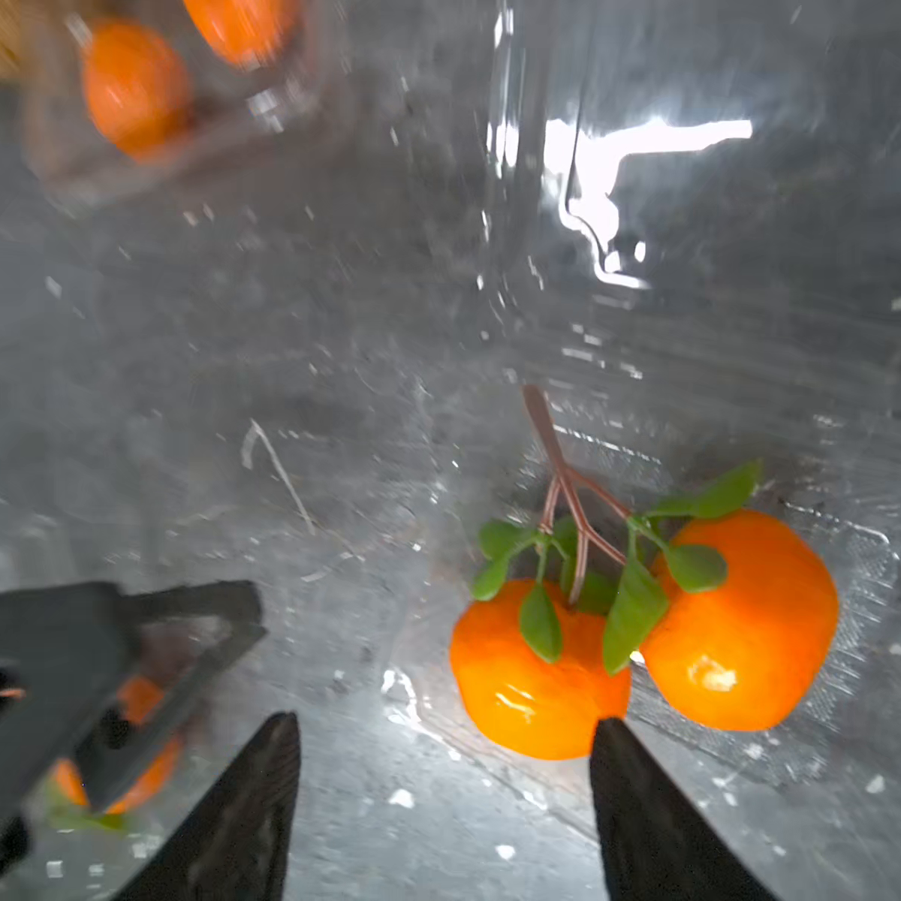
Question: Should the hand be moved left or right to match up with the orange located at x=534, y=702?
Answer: right

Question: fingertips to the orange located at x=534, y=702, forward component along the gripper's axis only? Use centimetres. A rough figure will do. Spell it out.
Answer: five centimetres

